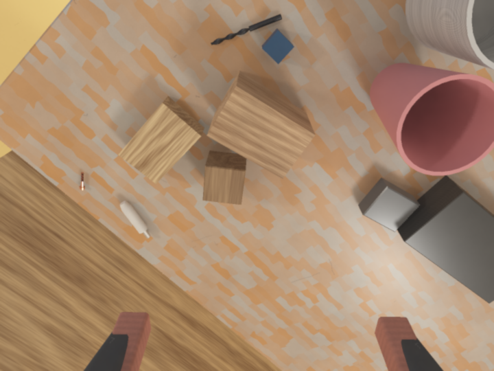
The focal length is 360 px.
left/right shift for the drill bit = left: 5 millimetres
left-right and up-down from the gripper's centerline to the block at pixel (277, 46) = right: 17 millimetres, then up: 70 millimetres
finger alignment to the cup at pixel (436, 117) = right: 153 millimetres, then up: 16 millimetres
